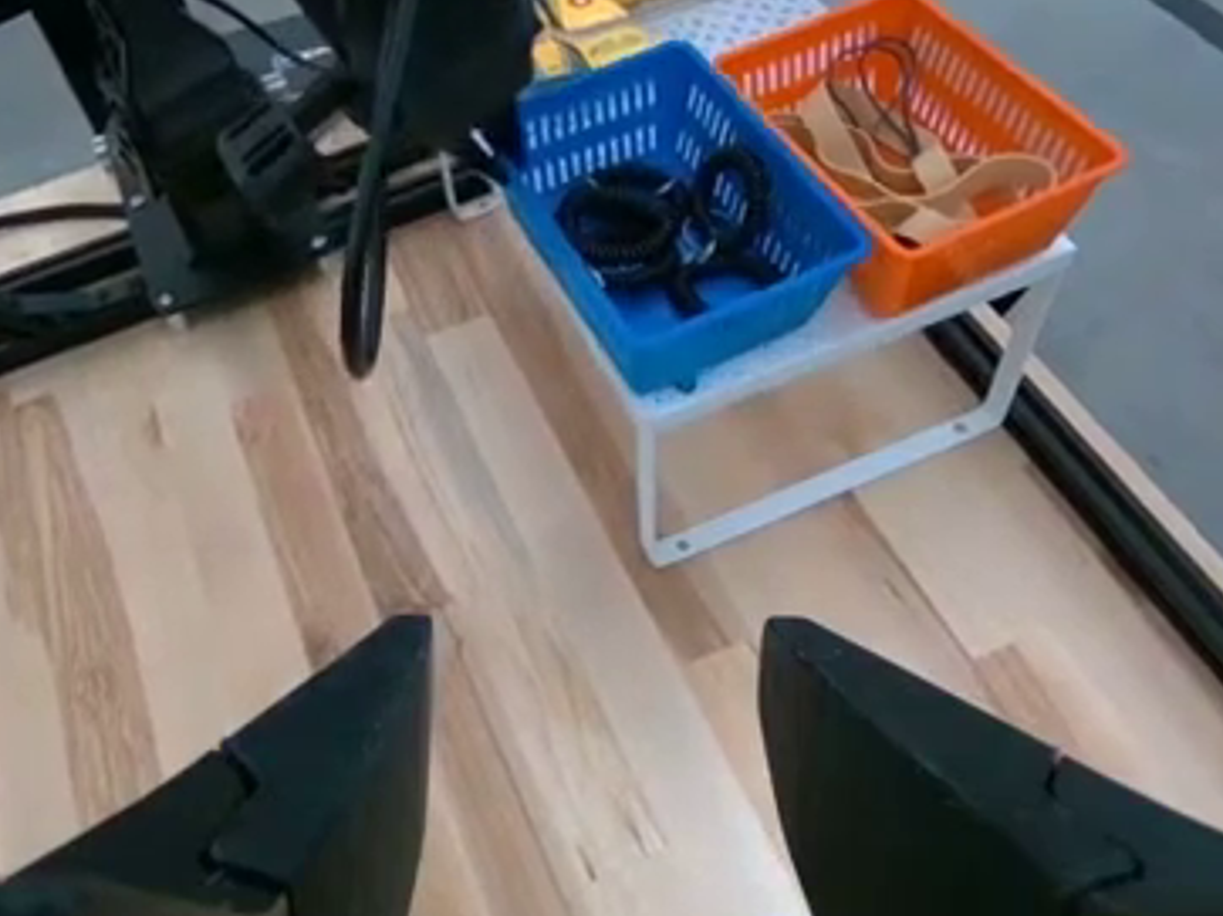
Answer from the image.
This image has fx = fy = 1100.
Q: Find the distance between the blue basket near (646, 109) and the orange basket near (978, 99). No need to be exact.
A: I get 154mm.
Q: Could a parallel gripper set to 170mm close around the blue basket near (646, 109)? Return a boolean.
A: True
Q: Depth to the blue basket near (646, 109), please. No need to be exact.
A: Looks like 522mm.
